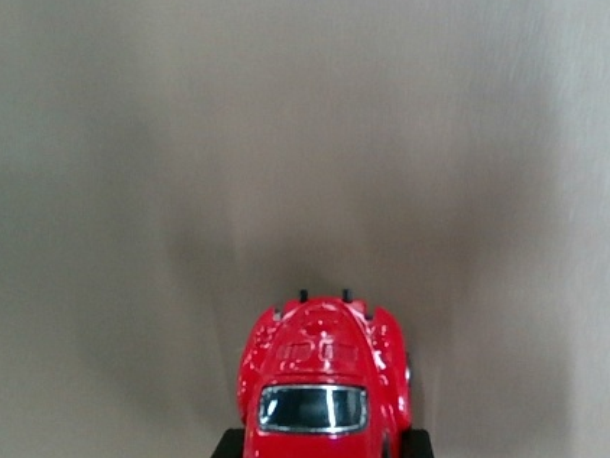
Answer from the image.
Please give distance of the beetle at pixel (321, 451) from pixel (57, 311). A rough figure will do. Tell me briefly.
Looks like 11 cm.
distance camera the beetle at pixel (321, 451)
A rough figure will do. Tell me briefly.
I'd estimate 13 cm.
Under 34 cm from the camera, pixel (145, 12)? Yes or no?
yes
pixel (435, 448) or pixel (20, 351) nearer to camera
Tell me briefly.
Pixel (435, 448) is in front.
